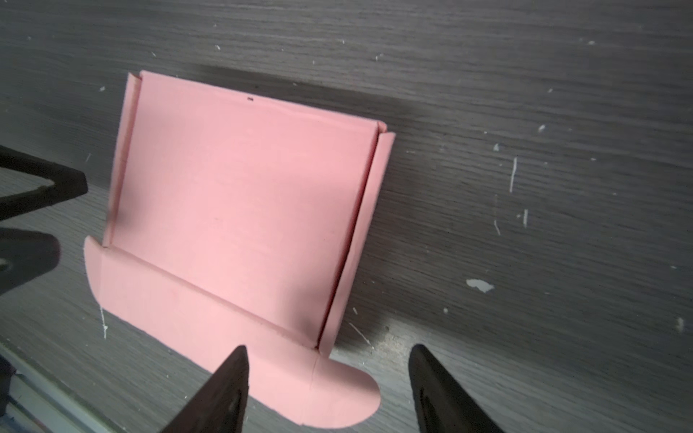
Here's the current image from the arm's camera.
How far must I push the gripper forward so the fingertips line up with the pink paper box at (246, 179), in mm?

56

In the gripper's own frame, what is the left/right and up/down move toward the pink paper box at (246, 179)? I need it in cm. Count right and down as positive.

[-4.1, -4.9]

